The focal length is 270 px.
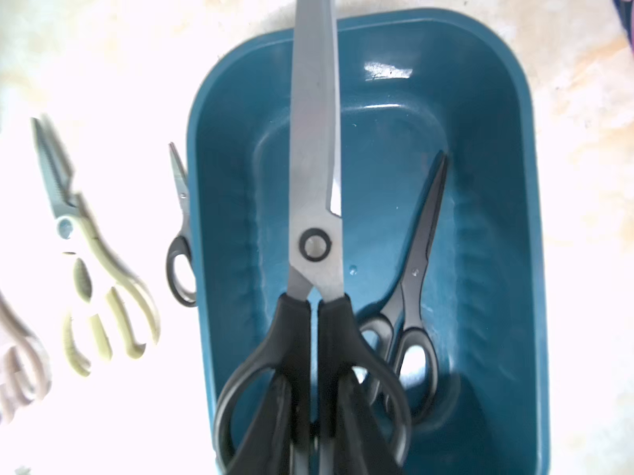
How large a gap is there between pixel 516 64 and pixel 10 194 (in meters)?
0.361

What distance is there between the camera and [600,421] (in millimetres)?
196

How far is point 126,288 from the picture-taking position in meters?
0.199

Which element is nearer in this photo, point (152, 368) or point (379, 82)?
point (379, 82)

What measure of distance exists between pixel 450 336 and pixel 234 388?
0.532 feet

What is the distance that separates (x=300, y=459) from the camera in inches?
2.57

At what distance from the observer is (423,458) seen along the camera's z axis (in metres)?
0.179

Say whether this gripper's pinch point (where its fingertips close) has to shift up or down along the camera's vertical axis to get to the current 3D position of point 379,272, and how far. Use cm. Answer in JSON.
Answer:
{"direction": "up", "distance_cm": 2.6}

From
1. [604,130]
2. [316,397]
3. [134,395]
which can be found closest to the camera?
[316,397]

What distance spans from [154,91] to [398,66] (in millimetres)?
177

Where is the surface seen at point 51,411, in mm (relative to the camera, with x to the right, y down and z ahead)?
(-231, 141, 215)

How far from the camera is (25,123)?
0.659 feet

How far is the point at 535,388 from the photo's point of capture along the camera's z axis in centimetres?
13.1

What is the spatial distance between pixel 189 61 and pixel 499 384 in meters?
0.284

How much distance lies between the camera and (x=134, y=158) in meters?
0.199

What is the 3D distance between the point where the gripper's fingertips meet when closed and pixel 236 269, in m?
0.092

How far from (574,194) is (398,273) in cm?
12.3

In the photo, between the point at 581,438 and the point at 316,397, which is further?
the point at 581,438

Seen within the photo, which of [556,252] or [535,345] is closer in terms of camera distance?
[535,345]

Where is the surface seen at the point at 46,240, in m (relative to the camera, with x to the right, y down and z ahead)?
(-0.228, 0.002, 0.206)

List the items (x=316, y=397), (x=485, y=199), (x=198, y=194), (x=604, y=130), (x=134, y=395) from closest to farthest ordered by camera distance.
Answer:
(x=316, y=397), (x=198, y=194), (x=485, y=199), (x=604, y=130), (x=134, y=395)

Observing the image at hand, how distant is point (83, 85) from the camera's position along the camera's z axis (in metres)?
0.197

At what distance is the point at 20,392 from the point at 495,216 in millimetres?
388

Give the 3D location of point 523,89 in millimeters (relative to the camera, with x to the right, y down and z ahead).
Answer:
(92, -62, 126)

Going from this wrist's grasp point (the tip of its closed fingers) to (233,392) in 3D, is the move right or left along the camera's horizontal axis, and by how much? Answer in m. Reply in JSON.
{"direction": "left", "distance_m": 0.020}

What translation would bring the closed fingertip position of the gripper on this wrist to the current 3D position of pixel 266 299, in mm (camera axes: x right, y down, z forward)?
(-31, -7, 103)

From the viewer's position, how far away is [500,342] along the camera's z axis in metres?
0.156
